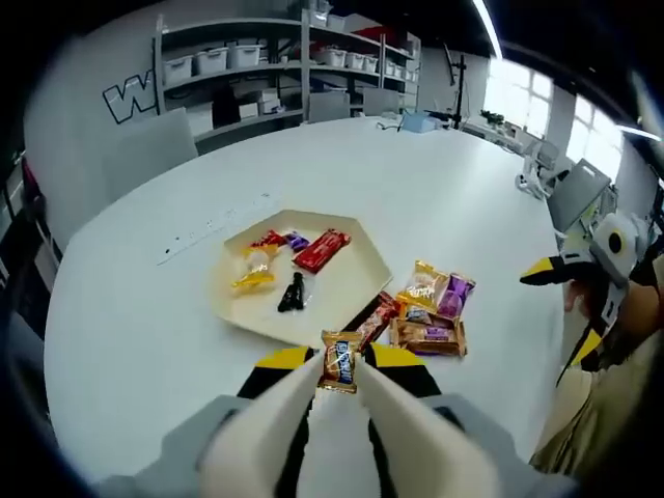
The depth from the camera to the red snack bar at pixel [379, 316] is 21.3 cm.
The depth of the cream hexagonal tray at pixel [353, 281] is 25.7 cm.
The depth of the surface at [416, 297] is 23.1 cm.
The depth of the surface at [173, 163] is 68.4 cm.
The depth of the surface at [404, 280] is 26.5 cm.
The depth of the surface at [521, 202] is 46.2 cm.
